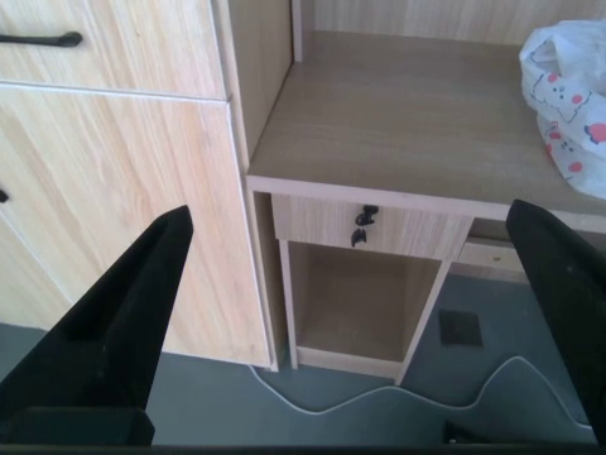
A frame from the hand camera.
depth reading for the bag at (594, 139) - 0.518 meters
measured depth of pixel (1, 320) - 1.134 meters
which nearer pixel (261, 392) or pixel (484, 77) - pixel (484, 77)
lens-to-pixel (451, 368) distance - 1.080 meters
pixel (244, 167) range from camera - 0.574 meters
